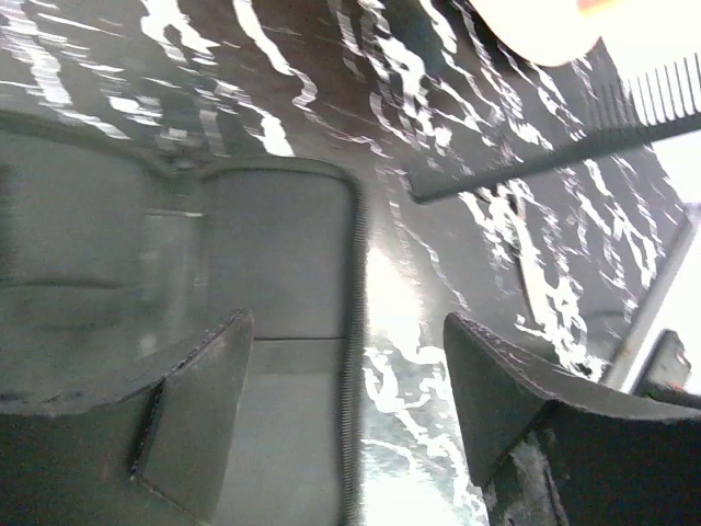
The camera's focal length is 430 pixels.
Question: Which of the spot at (131, 398) and the spot at (551, 122) is the camera farther from?
1. the spot at (131, 398)
2. the spot at (551, 122)
Answer: 2

Question: Could you estimate how far the spot at (510, 364) is from the camera?
1. 37.4cm
2. 73.9cm
3. 19.0cm
4. 9.6cm
Answer: 4

Question: Distance between the spot at (140, 31) and the spot at (510, 364) please
1. 13.3cm
2. 47.0cm
3. 25.0cm
Answer: 3

